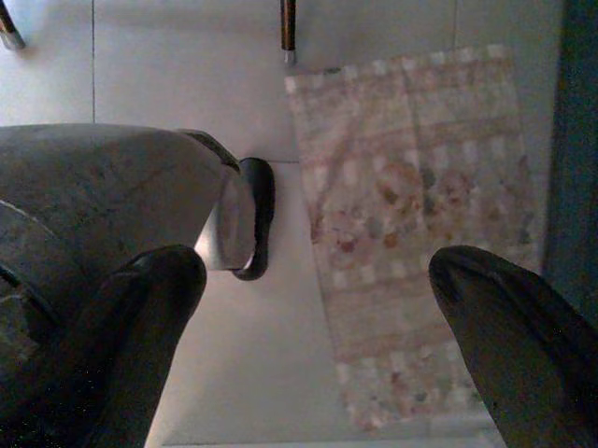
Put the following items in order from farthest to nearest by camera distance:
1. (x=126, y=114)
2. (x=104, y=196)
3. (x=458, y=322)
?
(x=126, y=114) → (x=104, y=196) → (x=458, y=322)

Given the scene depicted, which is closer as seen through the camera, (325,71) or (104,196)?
(104,196)

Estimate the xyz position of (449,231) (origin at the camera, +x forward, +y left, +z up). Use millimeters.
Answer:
(643, -261, -24)

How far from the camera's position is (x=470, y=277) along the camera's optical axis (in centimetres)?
8.2

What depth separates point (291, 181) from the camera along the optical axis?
61.7 cm

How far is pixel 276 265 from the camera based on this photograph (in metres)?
0.62

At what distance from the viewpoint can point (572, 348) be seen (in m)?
0.06

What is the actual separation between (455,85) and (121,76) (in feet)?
1.76

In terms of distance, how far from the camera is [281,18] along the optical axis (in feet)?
1.75

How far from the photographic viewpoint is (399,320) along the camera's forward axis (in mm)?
650

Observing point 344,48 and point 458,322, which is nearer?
point 458,322

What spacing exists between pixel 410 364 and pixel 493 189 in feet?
1.11

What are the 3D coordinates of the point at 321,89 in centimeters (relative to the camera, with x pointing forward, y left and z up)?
(60.8, -3.8, 20.9)

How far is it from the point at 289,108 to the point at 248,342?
1.289ft

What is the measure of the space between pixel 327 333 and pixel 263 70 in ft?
1.47

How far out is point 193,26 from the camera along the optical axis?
0.58m

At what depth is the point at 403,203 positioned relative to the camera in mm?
633

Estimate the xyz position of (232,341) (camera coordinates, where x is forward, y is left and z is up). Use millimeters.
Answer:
(626, 111, -207)

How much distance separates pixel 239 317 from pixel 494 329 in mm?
585

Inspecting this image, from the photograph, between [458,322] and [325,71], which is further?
[325,71]

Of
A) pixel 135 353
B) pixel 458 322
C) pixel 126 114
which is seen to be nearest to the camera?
pixel 135 353

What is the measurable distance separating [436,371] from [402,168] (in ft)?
1.20

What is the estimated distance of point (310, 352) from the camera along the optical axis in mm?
643
